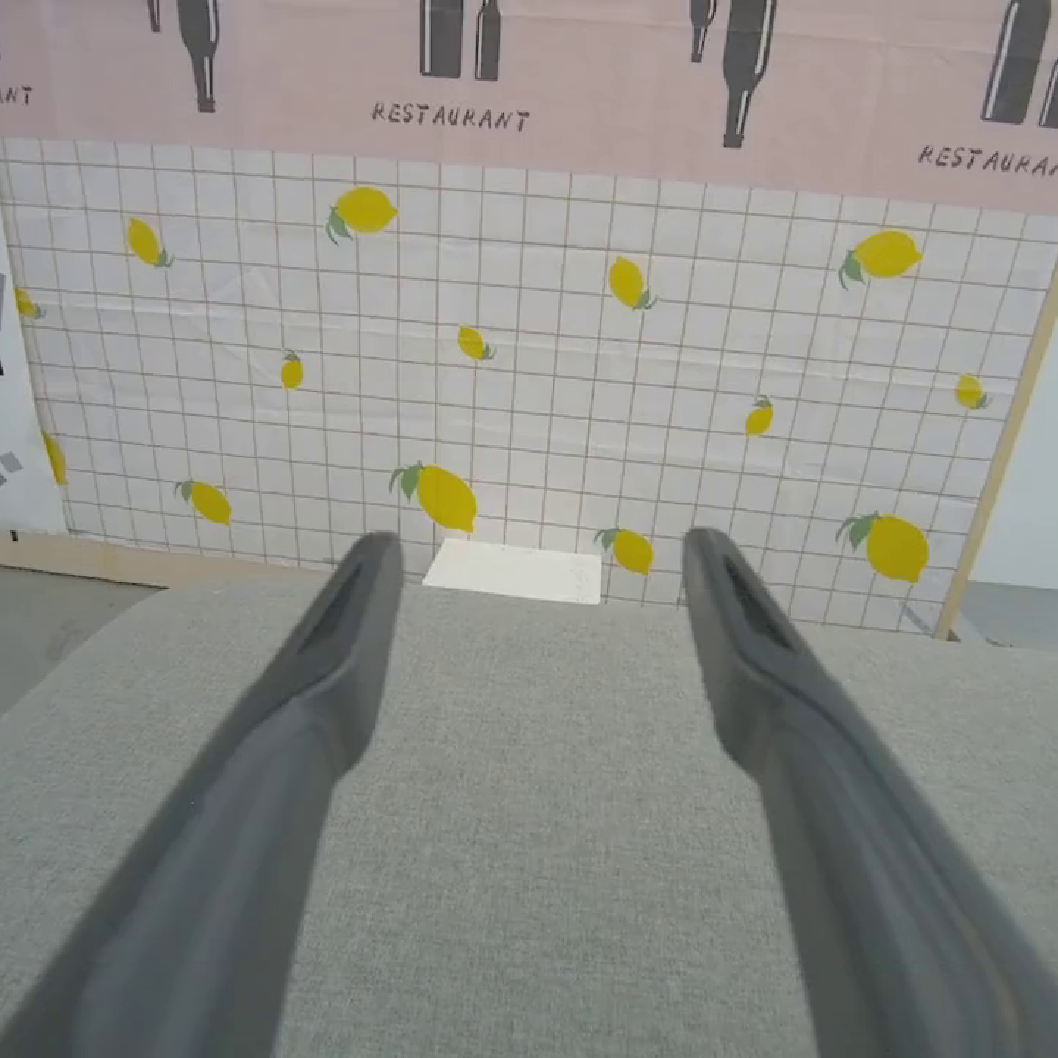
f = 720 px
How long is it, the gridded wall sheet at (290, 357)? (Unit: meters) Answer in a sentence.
Lengthwise, the gridded wall sheet at (290, 357) comes in at around 1.260 metres.
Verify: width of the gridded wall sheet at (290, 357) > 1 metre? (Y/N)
N.
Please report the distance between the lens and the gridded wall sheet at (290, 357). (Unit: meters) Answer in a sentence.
From the viewpoint of this photo, the gridded wall sheet at (290, 357) is 0.928 metres away.
